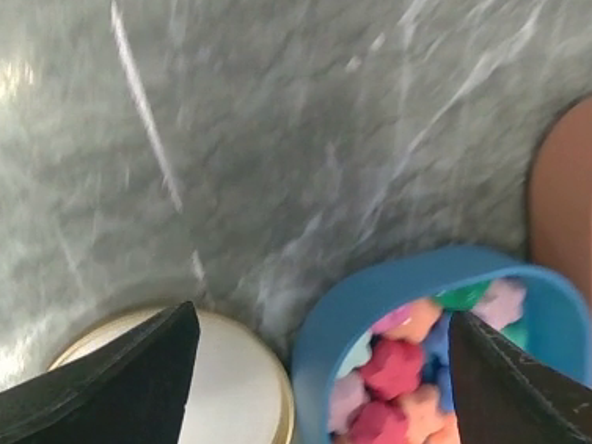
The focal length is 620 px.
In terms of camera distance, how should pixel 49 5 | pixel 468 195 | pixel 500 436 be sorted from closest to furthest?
pixel 500 436
pixel 49 5
pixel 468 195

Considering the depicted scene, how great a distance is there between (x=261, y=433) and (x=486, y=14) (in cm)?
17.0

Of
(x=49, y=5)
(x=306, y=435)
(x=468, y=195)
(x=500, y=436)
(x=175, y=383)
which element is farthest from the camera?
(x=468, y=195)

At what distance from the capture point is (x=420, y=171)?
0.221 meters

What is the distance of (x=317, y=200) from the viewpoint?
21.2cm

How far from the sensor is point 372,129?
0.212 meters

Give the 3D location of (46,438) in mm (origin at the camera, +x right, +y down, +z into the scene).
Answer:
(-31, 27, 78)

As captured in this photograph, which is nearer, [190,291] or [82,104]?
[82,104]

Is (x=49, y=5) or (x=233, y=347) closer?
(x=49, y=5)

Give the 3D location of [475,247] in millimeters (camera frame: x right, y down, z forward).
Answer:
(64, 9, 214)

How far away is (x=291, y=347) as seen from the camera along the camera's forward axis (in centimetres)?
22.0

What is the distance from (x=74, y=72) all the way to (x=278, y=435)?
13.9cm

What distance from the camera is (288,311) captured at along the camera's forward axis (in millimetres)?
217

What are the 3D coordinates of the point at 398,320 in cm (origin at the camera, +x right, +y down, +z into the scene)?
(3.4, 3.3, 20.3)

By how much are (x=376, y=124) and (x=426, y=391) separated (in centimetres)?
9.8

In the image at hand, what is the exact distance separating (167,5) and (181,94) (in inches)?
1.02

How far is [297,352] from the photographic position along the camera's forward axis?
0.207 meters

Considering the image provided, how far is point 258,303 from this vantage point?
0.213m

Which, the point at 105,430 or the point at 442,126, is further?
the point at 442,126

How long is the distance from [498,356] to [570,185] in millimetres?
119

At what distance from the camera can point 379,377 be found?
21.2 centimetres

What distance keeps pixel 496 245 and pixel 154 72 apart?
0.140 m

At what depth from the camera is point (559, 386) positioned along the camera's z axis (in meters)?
0.091
